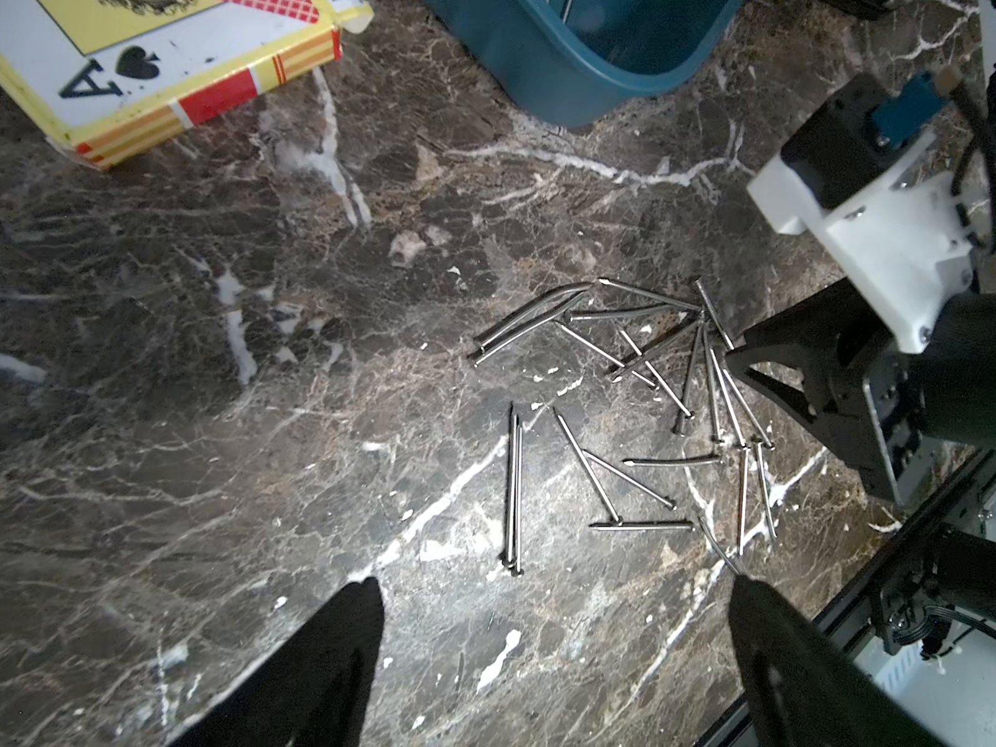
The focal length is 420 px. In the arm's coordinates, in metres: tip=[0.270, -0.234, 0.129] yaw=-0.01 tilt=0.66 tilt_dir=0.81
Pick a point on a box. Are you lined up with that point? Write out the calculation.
Box: at (117, 73)
Spot straight below the gripper: (444, 477)
Error right in the image ~ -0.102 m
Error up in the image ~ 0.132 m
Image right, in the arm's axes = (cos(yaw), sin(yaw)) = (cos(-0.01), sin(-0.01)) = (1.000, -0.010)
Image up, in the arm's axes = (-sin(yaw), cos(yaw)) = (0.010, 1.000)
Move = error right * image right + error up * image up = -0.102 * (1.000, -0.010) + 0.132 * (0.010, 1.000) = (-0.101, 0.133) m
New position = tip + move = (0.270, -0.234) + (-0.101, 0.133) = (0.169, -0.101) m
Distance to move = sqrt((-0.101)**2 + 0.133**2) = 0.167 m
Lined up (within 0.02 m)? 0.167 >= 0.02, so no
